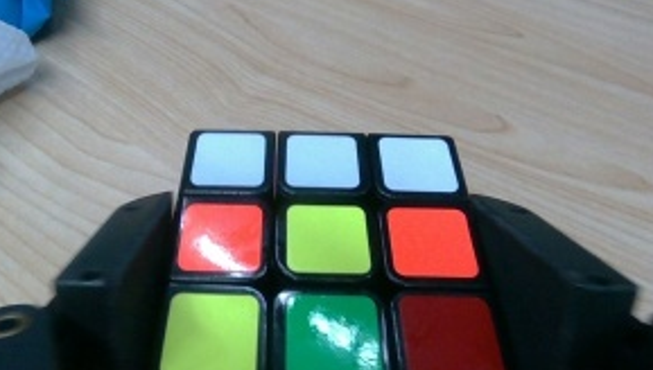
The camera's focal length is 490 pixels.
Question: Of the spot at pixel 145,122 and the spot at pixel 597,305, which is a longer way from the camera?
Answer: The spot at pixel 145,122.

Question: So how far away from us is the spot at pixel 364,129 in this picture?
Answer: About 7.4 inches.

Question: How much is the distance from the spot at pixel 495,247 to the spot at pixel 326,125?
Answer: About 4.4 inches.

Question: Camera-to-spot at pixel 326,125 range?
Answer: About 7.4 inches.

